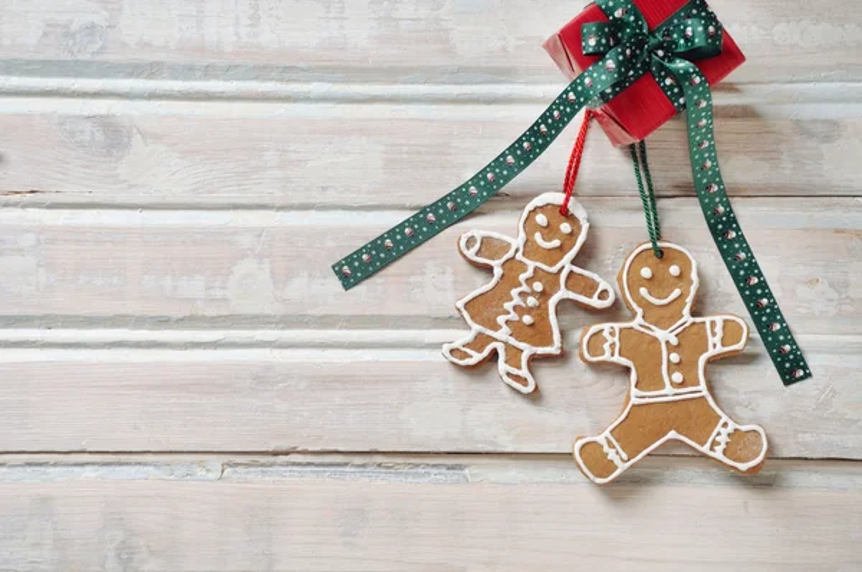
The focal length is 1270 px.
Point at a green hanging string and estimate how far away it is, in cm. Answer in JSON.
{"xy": [647, 196], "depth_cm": 55.9}
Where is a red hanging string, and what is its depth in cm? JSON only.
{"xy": [575, 161], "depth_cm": 55.5}
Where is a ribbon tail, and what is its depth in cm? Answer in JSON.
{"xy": [731, 229], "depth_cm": 54.5}
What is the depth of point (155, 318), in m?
0.55
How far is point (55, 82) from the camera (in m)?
0.56
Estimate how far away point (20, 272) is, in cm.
55.3
